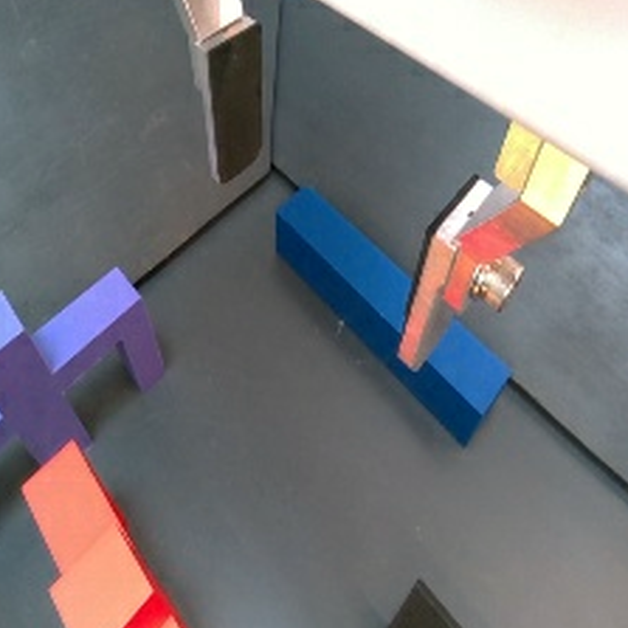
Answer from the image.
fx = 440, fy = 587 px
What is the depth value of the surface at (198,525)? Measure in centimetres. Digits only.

28

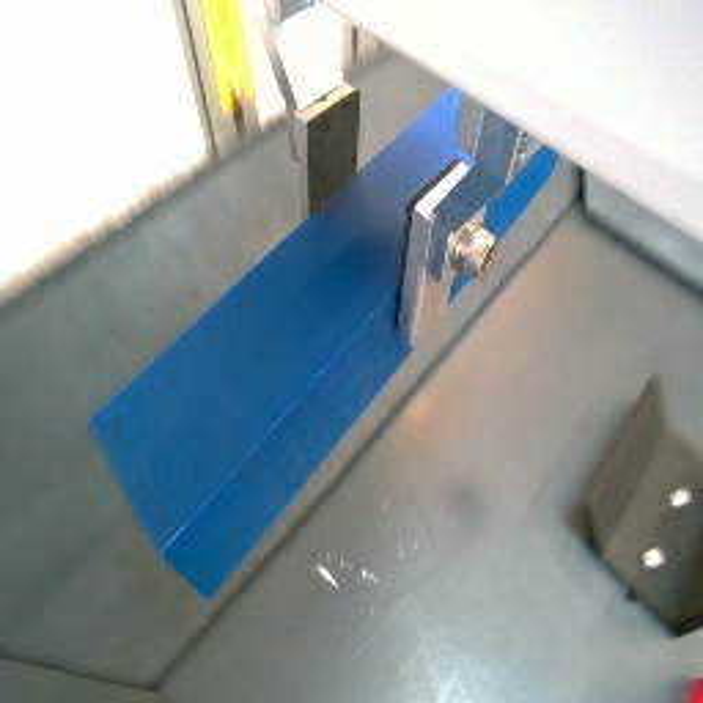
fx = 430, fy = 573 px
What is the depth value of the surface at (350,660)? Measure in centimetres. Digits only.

30

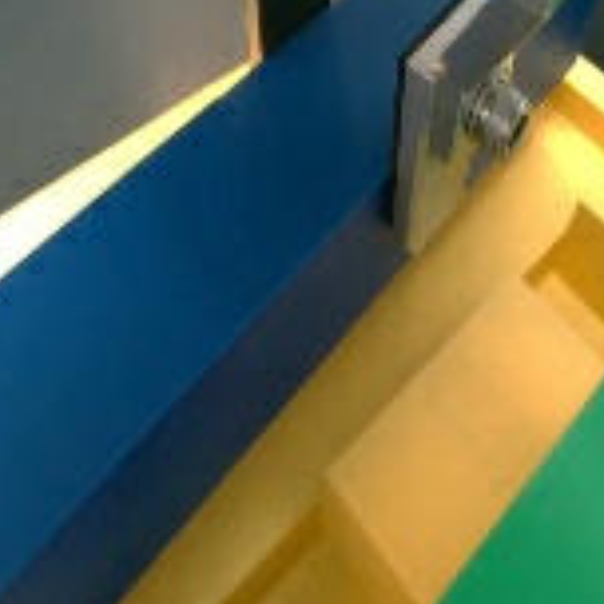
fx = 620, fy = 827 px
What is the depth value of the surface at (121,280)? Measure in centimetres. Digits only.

11

